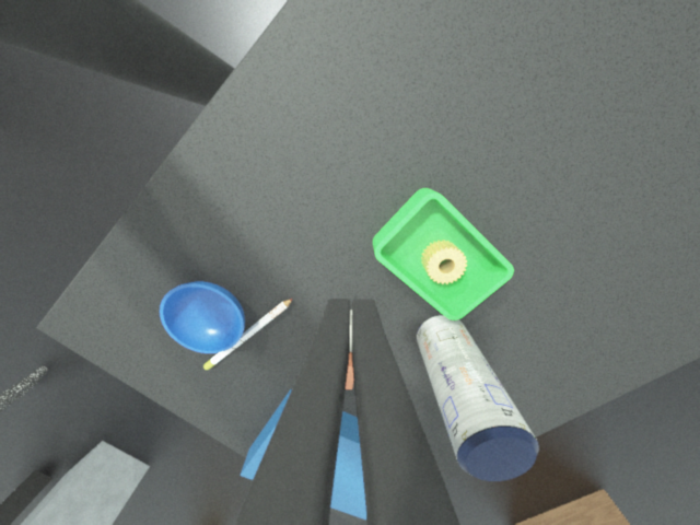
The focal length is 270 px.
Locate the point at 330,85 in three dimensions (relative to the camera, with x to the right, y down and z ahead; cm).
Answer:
(-1.5, -13.9, 21.1)

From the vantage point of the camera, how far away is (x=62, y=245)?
3.919ft

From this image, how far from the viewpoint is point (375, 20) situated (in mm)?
195

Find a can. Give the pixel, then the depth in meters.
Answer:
(475,404), 0.187 meters

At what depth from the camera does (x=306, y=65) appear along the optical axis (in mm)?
206

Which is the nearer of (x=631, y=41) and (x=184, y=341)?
(x=631, y=41)

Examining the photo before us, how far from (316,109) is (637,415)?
2379 mm

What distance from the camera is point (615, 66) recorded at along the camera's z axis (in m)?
0.204

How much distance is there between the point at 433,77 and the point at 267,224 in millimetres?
186

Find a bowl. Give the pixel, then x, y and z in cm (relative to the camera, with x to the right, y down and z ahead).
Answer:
(202,317), at (-16.0, 6.0, 29.1)

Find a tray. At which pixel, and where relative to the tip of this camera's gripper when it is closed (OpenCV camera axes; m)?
(435, 230), offset (0.080, -0.053, 0.135)

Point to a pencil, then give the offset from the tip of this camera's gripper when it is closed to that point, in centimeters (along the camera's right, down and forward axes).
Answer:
(249,333), offset (-11.0, 5.5, 17.7)

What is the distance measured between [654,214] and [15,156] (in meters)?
1.827

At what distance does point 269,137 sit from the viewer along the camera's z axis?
0.741 feet

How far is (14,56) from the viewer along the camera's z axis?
929 mm

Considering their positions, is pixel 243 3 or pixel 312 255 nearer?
pixel 312 255

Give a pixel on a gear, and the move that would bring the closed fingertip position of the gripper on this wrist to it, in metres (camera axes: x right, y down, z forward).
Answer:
(447,266), offset (0.092, -0.019, 0.137)

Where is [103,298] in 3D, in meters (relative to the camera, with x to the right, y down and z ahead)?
(-0.265, 0.038, 0.288)

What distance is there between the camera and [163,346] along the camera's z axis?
311mm

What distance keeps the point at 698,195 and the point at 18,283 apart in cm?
215.6

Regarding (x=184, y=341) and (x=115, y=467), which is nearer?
(x=184, y=341)

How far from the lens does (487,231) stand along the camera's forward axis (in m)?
0.255
